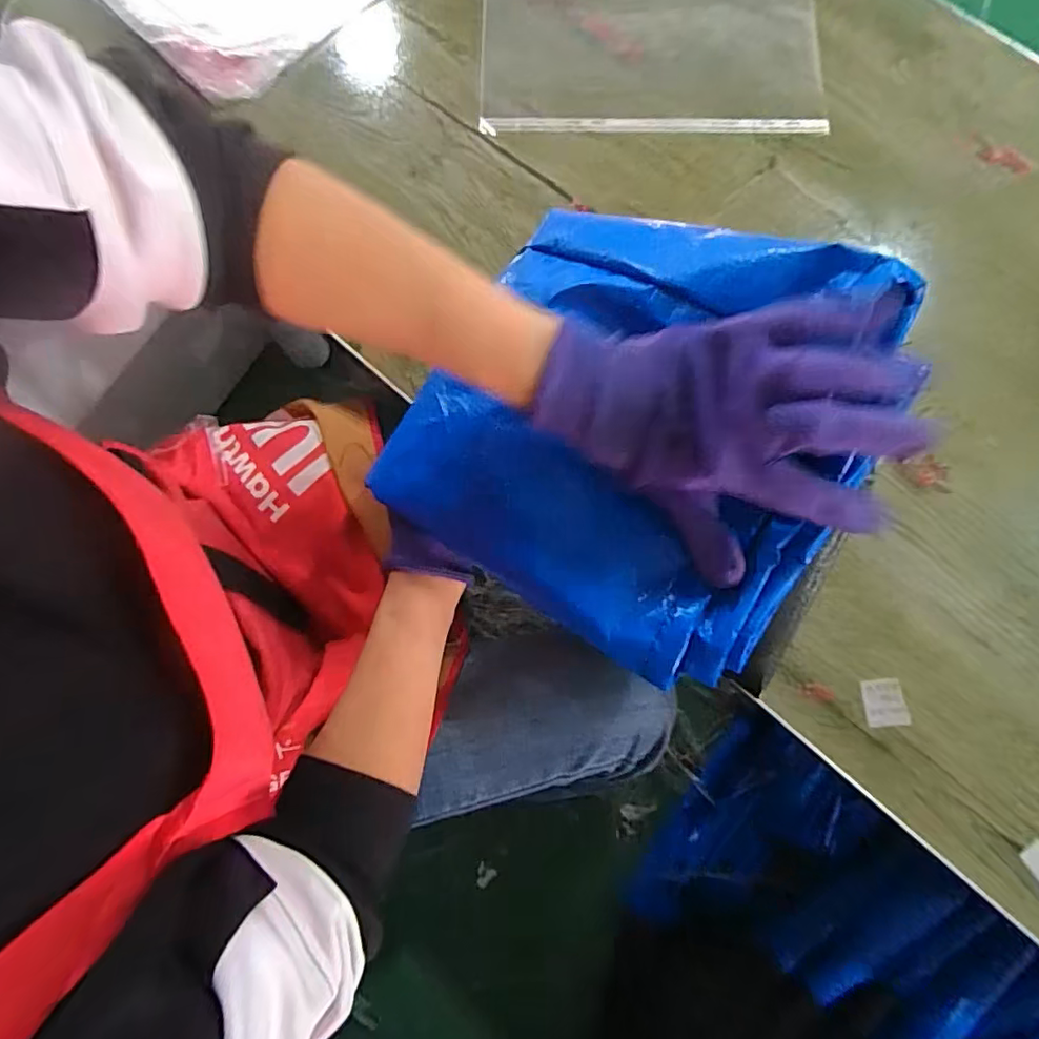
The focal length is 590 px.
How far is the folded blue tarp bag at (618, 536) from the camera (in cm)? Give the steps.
Edges: (874, 249), (621, 664)
True size ≈ 29.2 cm
Apparent size = √((874 − 621)² + (664 − 249)²) = 486 px
Distance = focal length × true size / apparent size = 590 × 29.2 / 486 = 35.4 cm
